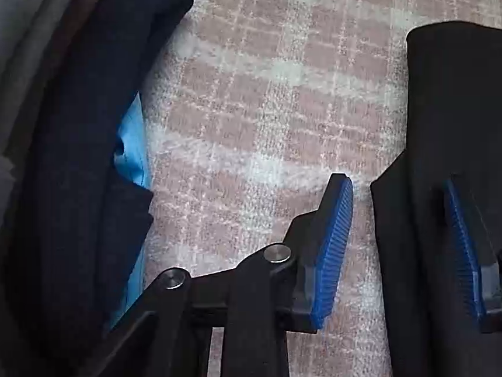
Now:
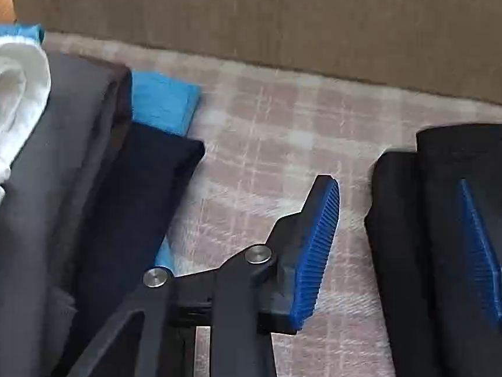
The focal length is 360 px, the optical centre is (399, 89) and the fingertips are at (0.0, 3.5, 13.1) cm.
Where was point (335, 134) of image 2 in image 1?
out of view
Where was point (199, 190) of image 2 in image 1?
[183, 48]
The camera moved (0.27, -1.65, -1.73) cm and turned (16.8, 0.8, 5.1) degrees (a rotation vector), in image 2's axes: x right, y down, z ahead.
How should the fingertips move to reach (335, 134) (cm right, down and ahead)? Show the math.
Match in image 1: out of view, so can't triangulate
Estimated depth ~ 17.8 cm
Right of the camera = (x - centre x) * depth / focal length = (335 - 399) * 17.8 / 360 = -3.2 cm
Down from the camera = (y - centre y) * depth / focal length = (134 - 89) * 17.8 / 360 = 2.2 cm
From the fingertips = (right, down, depth) - fingertips = (-3.2, 2.2, 17.8) - (0.0, 3.5, 13.1) = (-3.2, -1.3, 4.7) cm
Is that point where the fingertips would close? no
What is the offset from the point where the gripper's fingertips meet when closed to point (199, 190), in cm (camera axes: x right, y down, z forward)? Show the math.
Match in image 1: (183, 48)
Lens distortion: too large to triangulate
Estimated depth ~ 14.0 cm
Right of the camera ~ -9.0 cm
Down from the camera ~ 4.6 cm
From the fingertips = (right, down, depth) - fingertips = (-9.0, 4.6, 14.0) - (0.0, 3.5, 13.1) = (-9.0, 1.1, 0.9) cm
Is that point where the fingertips would close? no
